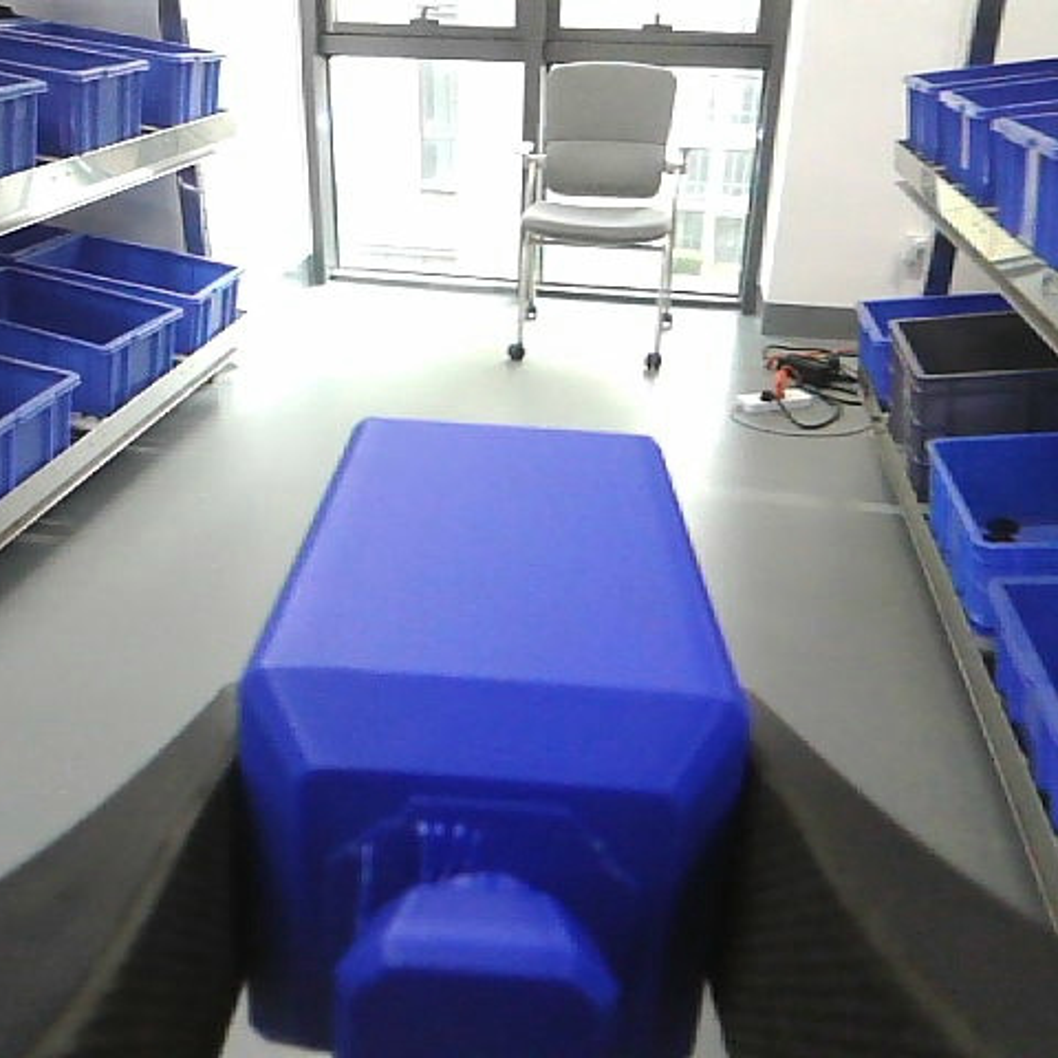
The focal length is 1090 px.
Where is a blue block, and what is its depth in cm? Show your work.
Pixel: (494, 662)
Edges: (239, 738), (750, 738)
Size in pixels = 750 - 239 = 511 px
True size ~ 4.6 cm
Distance = focal length * true size / size in pixels = 1090 * 4.6 / 511 = 9.8 cm
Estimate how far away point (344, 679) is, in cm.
10.0
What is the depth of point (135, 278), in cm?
286.0
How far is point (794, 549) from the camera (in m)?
2.33
